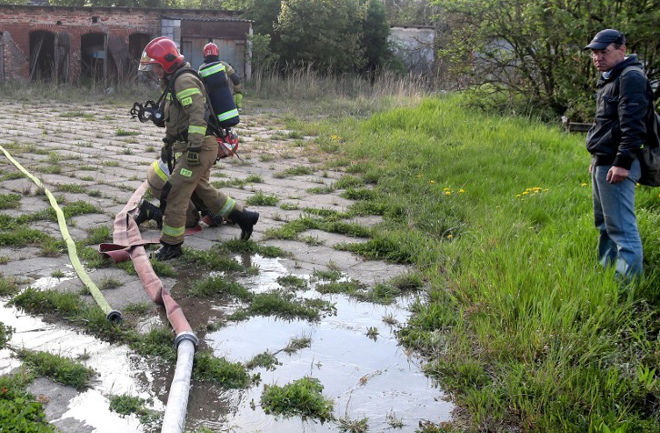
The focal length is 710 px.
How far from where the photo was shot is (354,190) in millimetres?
8980

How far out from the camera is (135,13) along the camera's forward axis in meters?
27.2

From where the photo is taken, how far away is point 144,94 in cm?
2205

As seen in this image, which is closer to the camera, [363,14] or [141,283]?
[141,283]

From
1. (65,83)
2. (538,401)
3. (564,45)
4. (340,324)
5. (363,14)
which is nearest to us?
(538,401)

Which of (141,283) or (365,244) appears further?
(365,244)

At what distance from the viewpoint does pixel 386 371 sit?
437 cm

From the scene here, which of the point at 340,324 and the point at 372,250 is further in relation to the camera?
the point at 372,250

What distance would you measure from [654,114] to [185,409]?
3.78 metres

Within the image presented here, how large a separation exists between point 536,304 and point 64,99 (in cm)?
1780

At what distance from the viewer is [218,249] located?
6.61 meters

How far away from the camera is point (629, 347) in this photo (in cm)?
440

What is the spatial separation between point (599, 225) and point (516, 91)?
931 cm

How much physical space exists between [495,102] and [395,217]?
293 inches

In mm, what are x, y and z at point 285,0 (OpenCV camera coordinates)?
(-1776, -8691, 28499)

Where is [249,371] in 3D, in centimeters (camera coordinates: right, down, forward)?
(-48, 93, 423)

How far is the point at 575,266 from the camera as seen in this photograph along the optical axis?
207 inches

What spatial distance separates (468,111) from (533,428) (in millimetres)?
11085

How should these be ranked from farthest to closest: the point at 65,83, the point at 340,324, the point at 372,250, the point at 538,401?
the point at 65,83, the point at 372,250, the point at 340,324, the point at 538,401

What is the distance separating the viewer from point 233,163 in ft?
35.7

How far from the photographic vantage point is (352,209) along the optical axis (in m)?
8.18

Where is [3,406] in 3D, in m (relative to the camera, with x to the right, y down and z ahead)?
(-1.54, 0.90, 3.33)

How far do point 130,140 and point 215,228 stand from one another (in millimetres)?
5757
